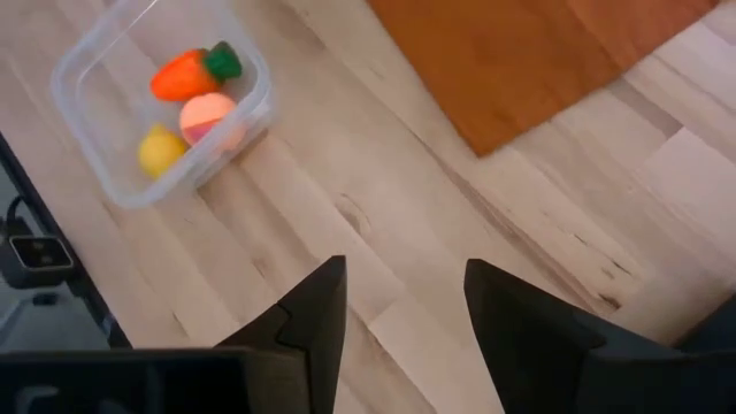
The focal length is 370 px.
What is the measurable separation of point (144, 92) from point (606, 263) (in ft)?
1.502

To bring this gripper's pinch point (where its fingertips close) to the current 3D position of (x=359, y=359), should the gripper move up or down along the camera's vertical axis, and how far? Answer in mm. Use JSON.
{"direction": "down", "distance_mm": 104}

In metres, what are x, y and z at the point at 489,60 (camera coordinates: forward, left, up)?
(0.304, -0.102, 0.123)

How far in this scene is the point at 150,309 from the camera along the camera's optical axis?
14.22 inches

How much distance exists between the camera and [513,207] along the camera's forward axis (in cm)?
29.2

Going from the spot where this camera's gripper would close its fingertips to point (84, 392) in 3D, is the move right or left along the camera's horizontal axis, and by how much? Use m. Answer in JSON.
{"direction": "left", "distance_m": 0.038}

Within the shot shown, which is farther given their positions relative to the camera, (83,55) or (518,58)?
(83,55)

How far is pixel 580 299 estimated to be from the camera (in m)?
0.274

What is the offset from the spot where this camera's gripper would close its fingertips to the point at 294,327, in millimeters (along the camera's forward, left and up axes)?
(-44, 23, -2)

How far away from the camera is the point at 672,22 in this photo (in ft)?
0.901

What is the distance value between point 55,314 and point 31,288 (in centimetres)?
5.3

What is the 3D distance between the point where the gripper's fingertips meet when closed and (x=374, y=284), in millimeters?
207

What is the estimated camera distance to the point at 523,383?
77 millimetres

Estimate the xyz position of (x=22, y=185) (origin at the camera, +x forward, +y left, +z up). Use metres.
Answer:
(0.420, 0.389, 0.029)

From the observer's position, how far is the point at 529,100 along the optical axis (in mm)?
293

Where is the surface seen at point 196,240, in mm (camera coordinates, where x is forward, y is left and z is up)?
(357, 161, -29)

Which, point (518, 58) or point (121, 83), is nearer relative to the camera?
point (518, 58)

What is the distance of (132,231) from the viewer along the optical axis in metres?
0.375

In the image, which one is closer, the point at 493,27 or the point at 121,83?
the point at 493,27

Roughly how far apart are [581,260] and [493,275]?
22.6 centimetres

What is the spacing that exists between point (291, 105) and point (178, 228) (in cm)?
16.2

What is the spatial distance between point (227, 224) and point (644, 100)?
360 mm

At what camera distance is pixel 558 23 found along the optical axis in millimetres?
290

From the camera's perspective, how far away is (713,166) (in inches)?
10.29

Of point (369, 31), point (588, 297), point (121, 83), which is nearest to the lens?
point (588, 297)

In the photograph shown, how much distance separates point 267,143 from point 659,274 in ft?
1.089

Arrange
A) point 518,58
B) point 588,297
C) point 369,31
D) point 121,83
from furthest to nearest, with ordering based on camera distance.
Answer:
point 121,83, point 369,31, point 518,58, point 588,297
